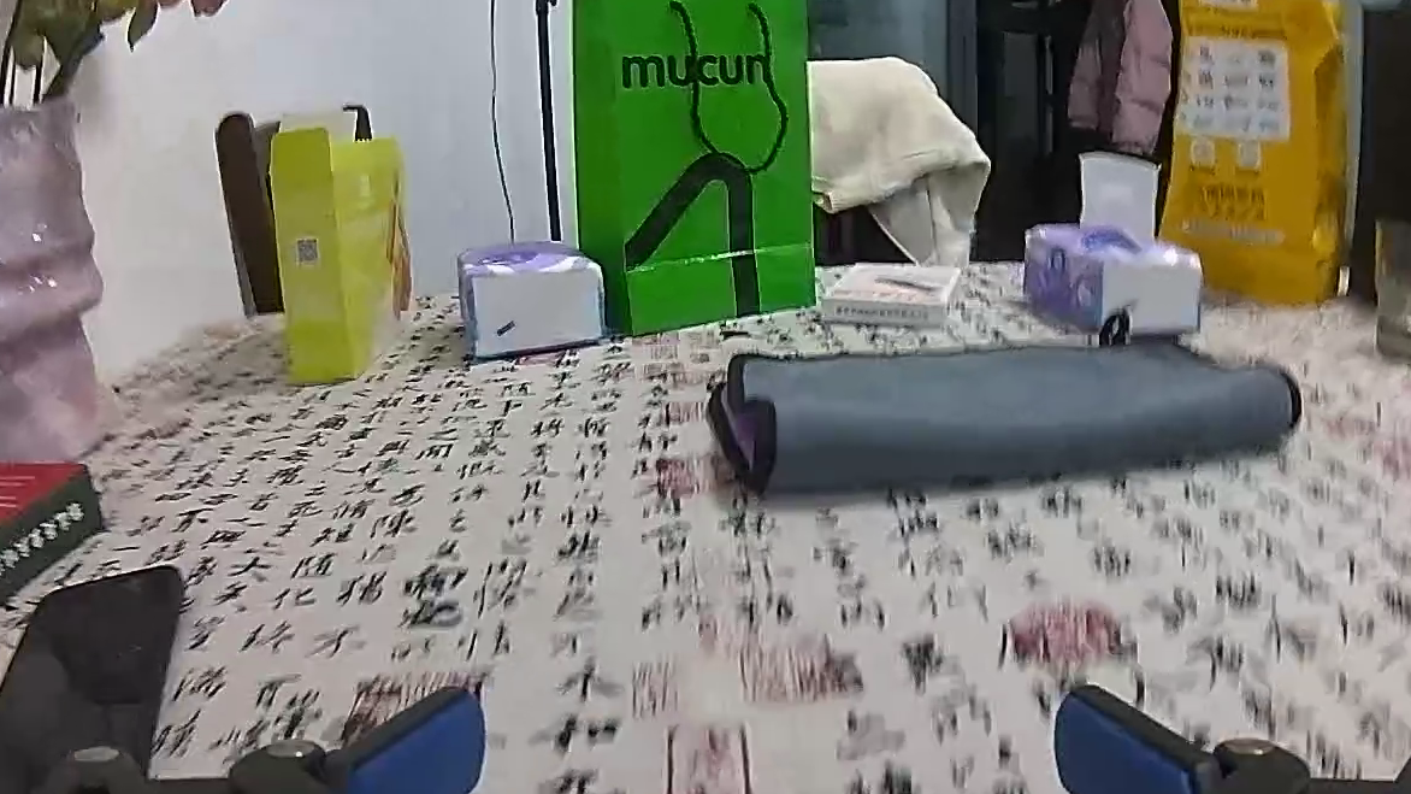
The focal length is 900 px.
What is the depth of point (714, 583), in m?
0.32
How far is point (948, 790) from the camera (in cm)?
22.0
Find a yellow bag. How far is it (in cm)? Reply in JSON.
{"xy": [1259, 141], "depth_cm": 70.9}
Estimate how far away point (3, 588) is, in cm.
29.8
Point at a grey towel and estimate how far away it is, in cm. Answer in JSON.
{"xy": [1007, 418], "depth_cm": 39.7}
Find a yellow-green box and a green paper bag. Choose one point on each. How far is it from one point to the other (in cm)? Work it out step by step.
Yellow-green box: pixel (338, 250), depth ≈ 55.1 cm
Green paper bag: pixel (694, 153), depth ≈ 63.9 cm
Gap in the image plane ≈ 25.3 cm
Depth gap = 63.9 − 55.1 = 8.8 cm
Distance = √(gap in the image plane² + depth gap²) = √(25.3² + 8.8²) = 26.8 cm
